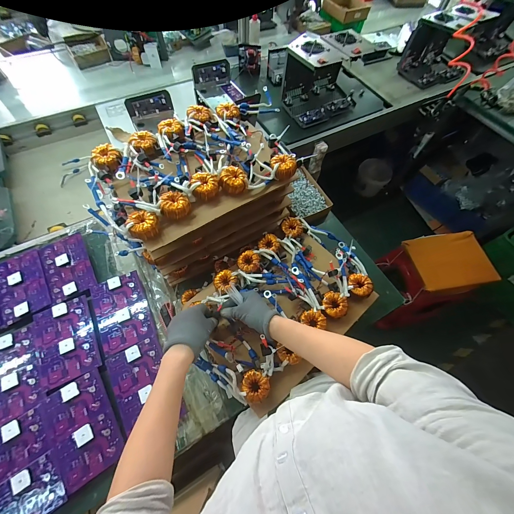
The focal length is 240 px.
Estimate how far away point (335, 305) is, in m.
0.559
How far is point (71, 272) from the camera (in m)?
0.693
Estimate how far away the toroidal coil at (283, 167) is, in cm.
59.0
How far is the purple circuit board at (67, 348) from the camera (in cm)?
61.2
